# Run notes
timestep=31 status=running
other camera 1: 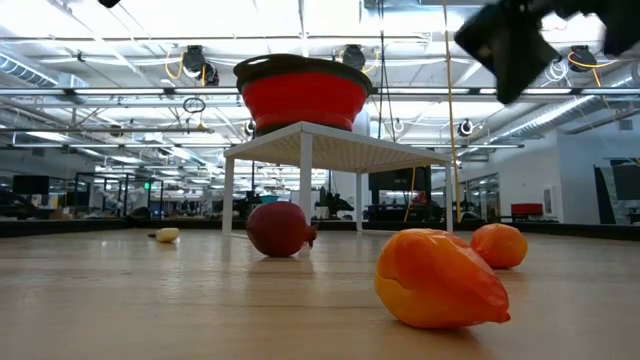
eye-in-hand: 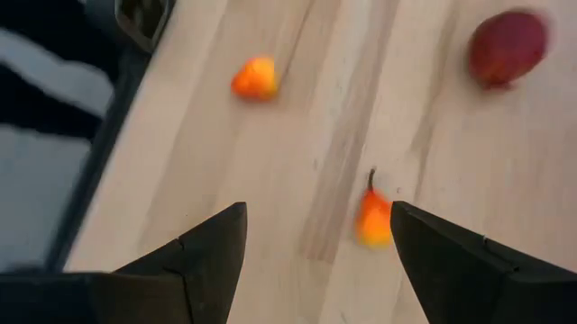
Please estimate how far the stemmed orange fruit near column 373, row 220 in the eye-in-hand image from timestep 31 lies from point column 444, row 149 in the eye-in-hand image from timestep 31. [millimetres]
Approximately 82 mm
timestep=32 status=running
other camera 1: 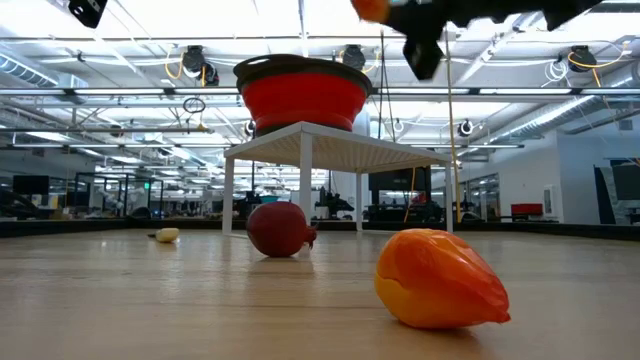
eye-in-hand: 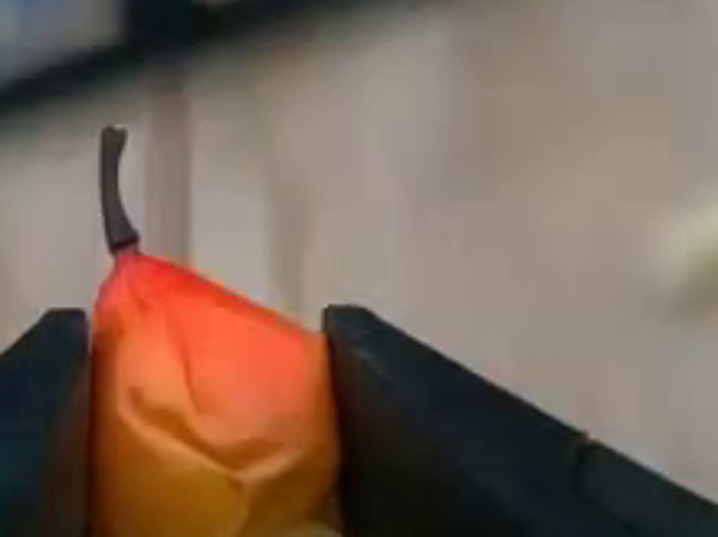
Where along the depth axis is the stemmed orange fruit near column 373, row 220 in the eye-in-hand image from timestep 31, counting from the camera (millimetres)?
Approximately 187 mm
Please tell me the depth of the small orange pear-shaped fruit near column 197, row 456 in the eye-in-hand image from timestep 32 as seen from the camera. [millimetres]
Approximately 94 mm
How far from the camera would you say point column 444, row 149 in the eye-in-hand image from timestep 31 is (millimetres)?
Approximately 215 mm
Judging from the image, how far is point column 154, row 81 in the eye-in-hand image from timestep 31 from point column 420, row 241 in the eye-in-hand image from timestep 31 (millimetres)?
Approximately 232 mm
